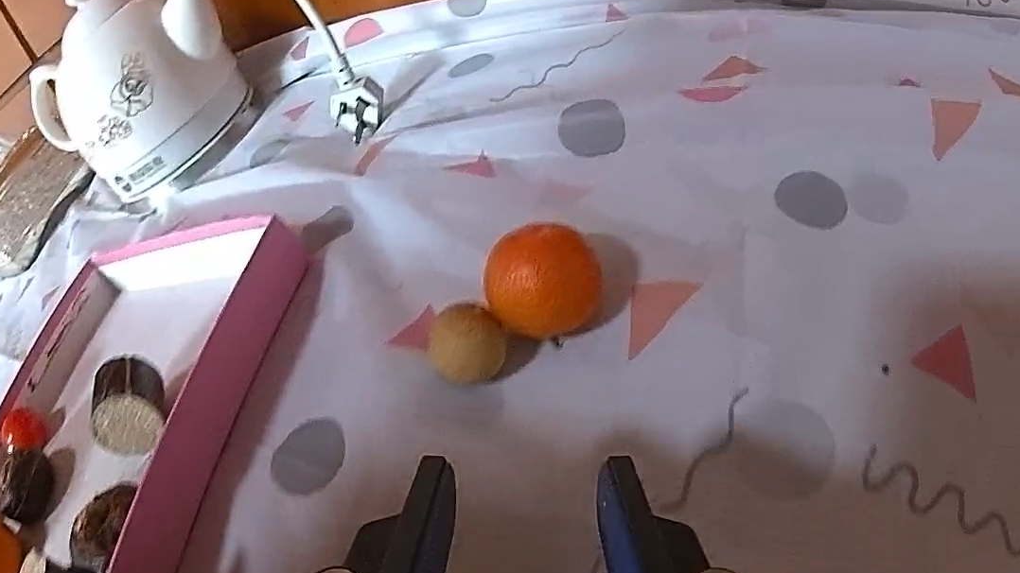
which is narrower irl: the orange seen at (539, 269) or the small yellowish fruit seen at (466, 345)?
small yellowish fruit

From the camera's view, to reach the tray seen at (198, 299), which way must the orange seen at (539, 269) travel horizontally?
left

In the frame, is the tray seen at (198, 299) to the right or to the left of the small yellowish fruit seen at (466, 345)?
left

